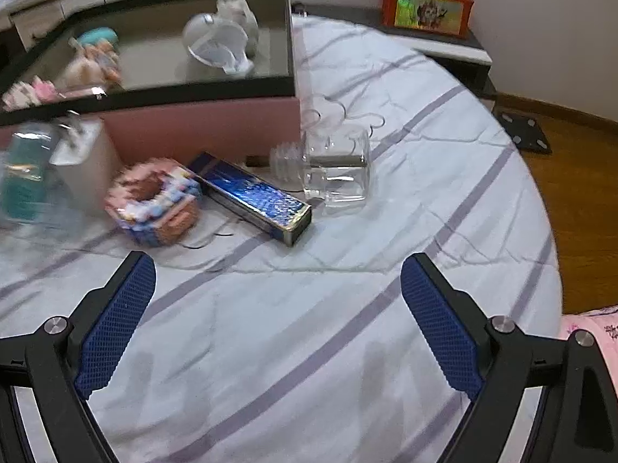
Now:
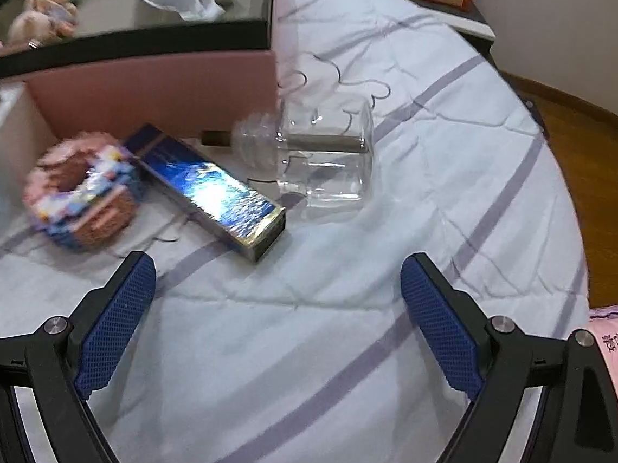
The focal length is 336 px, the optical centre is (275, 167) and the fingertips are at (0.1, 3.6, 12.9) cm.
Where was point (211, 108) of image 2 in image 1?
[251, 139]
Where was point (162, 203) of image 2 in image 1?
[217, 210]
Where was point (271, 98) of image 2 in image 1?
[297, 131]
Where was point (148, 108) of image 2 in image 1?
[202, 140]
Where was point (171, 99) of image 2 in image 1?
[222, 133]
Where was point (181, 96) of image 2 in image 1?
[230, 131]
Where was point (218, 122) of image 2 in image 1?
[258, 149]
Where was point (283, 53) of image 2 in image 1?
[301, 95]
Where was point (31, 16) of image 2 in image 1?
[86, 63]
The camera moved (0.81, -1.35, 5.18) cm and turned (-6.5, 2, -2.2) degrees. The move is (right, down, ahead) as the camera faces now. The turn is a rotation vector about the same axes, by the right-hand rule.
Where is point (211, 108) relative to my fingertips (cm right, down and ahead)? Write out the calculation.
Same point in image 1: (251, 139)
Lens distortion: small
Without the rotation = (251, 139) rotated by (6.5, -2, 2.2) degrees = (241, 99)
Disparity in x = 241 - 211 = 30 px
Pixels from centre = 241 - 275 = -34 px
Depth = (focal length · move right - pixels from centre · move ahead) / disparity = (336 · 0.81 - (-34) · 5.18) / 30 = (272.16 - (-176.12)) / 30 = 448.28 / 30 = 14.9 cm
Right of the camera = (x - centre x) · depth / focal length = (211 - 275) · 14.9 / 336 = -2.8 cm
Down from the camera = (y - centre y) · depth / focal length = (108 - 167) · 14.9 / 336 = -2.6 cm
From the fingertips = (right, down, depth) - fingertips = (-2.8, -2.6, 14.9) - (0.1, 3.6, 12.9) = (-2.9, -6.2, 2.0) cm
Between the fingers? no
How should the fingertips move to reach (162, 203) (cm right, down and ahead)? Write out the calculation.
Same point in image 1: (217, 210)
Lens distortion: too large to triangulate
Depth ≈ 13.1 cm
Right of the camera ≈ -4.6 cm
Down from the camera ≈ 1.5 cm
From the fingertips = (right, down, depth) - fingertips = (-4.6, 1.5, 13.1) - (0.1, 3.6, 12.9) = (-4.7, -2.1, 0.2) cm
Between the fingers? no
